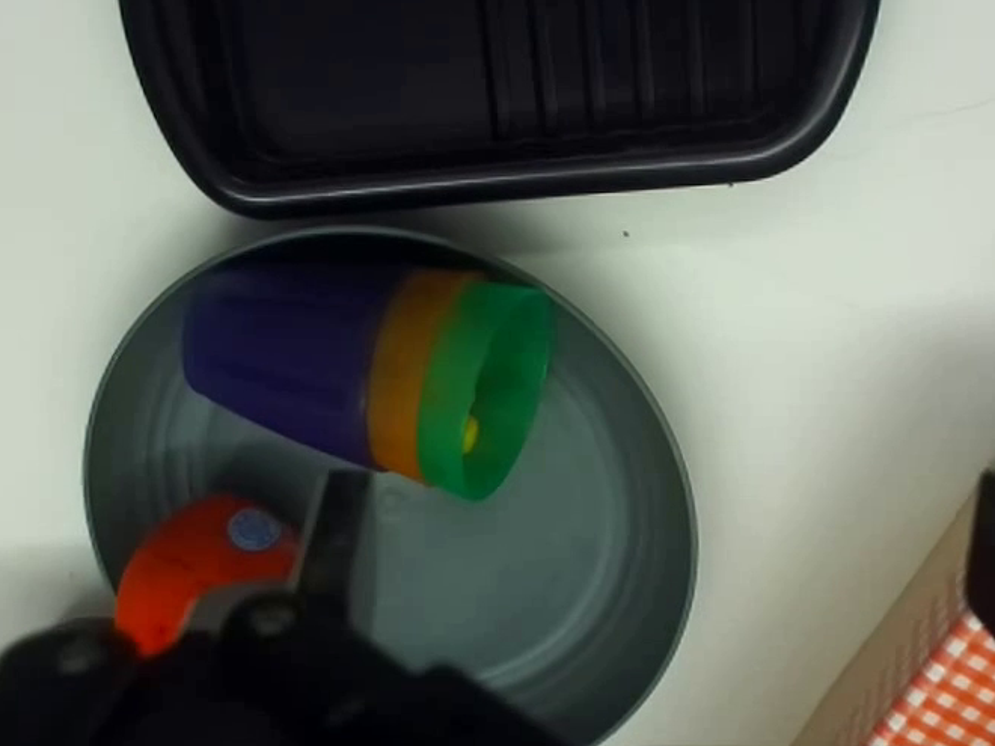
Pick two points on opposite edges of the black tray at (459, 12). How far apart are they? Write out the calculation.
Real size ≈ 25.4 cm
Edge pixels: (124, 19), (873, 19)
Size in the image = 873 - 124 = 749 px
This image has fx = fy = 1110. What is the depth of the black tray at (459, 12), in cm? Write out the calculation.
Distance = focal length × real size / size in the image = 1110 × 25.4 / 749 = 37.6 cm
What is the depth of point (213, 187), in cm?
40.8
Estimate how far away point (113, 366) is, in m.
0.441
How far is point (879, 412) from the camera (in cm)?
41.2
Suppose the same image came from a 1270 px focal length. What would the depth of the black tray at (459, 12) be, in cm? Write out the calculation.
Distance = focal length × real size / size in the image = 1270 × 25.4 / 749 = 43.1 cm
